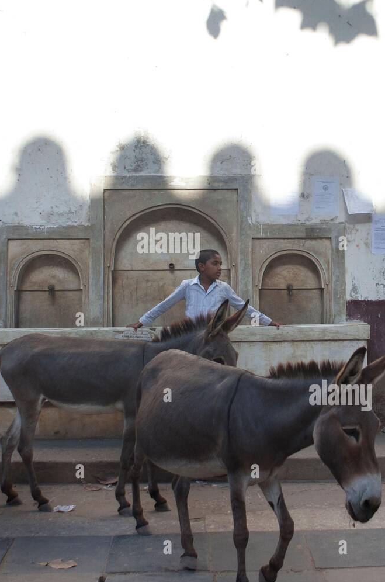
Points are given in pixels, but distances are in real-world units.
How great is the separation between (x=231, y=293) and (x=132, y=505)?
2.09 metres

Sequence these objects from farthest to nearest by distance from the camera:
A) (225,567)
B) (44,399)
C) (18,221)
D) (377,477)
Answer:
(18,221), (44,399), (225,567), (377,477)

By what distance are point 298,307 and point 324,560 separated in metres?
3.54

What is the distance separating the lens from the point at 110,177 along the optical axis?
7.40m

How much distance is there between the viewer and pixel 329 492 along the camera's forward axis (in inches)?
235

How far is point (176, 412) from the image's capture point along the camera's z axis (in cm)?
417

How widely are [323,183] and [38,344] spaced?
3.33m

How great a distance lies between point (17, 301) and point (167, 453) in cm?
379

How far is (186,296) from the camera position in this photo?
650 cm

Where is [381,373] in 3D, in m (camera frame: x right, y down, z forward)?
(0.87, 0.38, 3.52)

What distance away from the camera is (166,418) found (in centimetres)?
422

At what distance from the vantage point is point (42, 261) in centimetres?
760

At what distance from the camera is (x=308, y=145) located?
7.52m

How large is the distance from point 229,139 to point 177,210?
0.87m

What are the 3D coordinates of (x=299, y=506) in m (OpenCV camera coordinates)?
(0.78, 1.57, 5.63)

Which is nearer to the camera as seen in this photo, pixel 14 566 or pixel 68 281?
pixel 14 566

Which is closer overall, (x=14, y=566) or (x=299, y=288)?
(x=14, y=566)

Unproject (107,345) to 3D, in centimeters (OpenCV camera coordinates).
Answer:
(-64, 41, 571)

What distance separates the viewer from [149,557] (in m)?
4.60

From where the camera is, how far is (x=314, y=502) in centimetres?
570

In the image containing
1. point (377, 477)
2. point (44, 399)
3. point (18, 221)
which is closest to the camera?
point (377, 477)

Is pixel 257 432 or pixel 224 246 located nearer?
pixel 257 432

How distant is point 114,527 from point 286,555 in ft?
4.09
